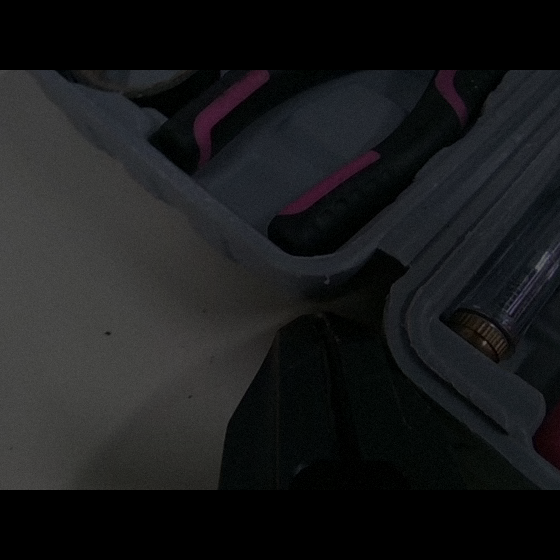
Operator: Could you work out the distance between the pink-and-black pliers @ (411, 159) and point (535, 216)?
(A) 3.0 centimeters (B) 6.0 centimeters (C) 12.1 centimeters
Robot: A
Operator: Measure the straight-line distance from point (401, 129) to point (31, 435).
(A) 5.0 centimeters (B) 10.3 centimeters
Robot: B
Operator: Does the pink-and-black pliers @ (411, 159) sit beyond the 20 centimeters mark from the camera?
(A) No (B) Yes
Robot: A
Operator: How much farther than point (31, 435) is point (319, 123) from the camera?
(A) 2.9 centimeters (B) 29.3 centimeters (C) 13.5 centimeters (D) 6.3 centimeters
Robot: A
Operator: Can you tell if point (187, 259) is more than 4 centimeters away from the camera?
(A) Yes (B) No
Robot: A
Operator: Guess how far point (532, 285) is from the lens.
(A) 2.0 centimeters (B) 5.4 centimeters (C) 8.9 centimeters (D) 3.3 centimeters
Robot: C
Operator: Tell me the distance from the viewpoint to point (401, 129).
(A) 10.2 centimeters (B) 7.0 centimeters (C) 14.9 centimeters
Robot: A
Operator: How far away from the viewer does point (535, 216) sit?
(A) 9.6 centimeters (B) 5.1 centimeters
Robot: A
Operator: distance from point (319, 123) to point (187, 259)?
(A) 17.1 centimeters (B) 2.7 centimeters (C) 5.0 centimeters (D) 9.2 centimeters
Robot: C
